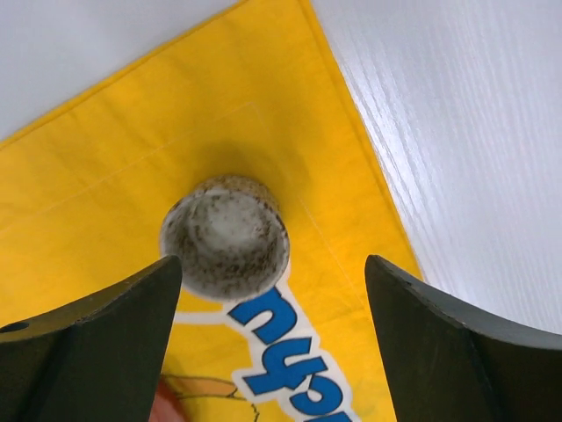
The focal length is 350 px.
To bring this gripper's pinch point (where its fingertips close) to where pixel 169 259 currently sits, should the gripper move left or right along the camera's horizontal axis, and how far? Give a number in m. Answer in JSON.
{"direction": "left", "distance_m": 0.040}

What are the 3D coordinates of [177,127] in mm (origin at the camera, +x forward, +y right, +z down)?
(200, -60, -50)

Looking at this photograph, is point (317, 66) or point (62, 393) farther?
point (317, 66)

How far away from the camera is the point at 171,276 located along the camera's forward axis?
0.442 ft

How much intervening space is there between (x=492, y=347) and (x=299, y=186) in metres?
0.160

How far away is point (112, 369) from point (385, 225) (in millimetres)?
180

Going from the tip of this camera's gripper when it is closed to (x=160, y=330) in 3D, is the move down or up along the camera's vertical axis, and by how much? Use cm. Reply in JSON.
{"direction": "down", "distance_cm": 2.1}

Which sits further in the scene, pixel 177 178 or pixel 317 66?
pixel 177 178

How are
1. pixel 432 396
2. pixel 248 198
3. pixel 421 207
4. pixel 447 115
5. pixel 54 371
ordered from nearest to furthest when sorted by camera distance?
pixel 54 371
pixel 432 396
pixel 248 198
pixel 447 115
pixel 421 207

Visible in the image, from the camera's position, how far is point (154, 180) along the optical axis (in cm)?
21.2

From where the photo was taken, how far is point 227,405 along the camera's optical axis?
11.33 inches

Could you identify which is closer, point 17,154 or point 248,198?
point 248,198

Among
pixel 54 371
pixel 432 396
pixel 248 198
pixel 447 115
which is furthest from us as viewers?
pixel 447 115

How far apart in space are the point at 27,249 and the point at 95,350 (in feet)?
0.650

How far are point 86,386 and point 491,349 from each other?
8.4cm

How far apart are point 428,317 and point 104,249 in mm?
211

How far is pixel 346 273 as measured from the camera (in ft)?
0.784

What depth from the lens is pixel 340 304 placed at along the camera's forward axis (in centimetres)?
24.9

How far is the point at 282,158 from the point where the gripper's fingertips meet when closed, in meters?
0.079

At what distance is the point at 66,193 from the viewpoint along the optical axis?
0.215 meters

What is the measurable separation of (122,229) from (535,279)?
0.290 metres

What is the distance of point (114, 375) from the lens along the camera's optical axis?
88mm

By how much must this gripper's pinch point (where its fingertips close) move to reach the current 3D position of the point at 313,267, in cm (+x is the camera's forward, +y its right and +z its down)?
(8.8, 2.6, 1.7)

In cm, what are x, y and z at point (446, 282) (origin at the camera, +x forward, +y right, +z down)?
(24.4, 11.8, 4.9)

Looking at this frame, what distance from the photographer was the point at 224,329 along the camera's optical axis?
0.843ft

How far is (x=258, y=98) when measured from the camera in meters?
0.194

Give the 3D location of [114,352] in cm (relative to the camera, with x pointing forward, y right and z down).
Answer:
(8.8, -4.3, 3.6)
